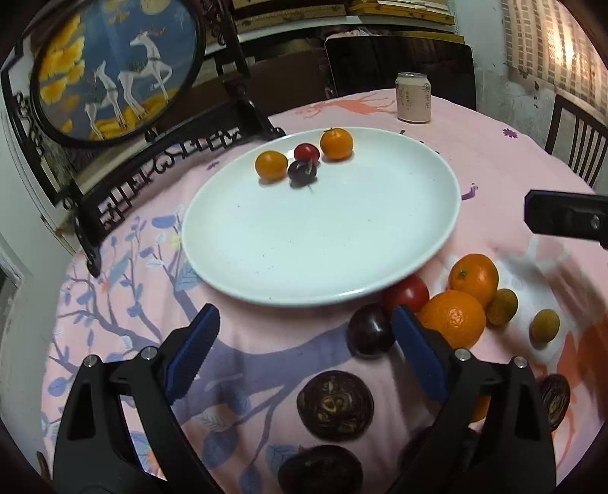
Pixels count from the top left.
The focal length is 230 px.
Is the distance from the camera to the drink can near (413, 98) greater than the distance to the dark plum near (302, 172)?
yes
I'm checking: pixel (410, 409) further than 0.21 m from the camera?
no
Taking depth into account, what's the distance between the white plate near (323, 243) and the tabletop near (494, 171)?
0.243 m
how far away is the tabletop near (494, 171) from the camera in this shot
0.212 m
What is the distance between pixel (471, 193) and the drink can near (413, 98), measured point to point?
0.220 m
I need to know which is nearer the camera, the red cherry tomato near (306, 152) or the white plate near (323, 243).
the white plate
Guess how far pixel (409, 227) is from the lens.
0.176 m
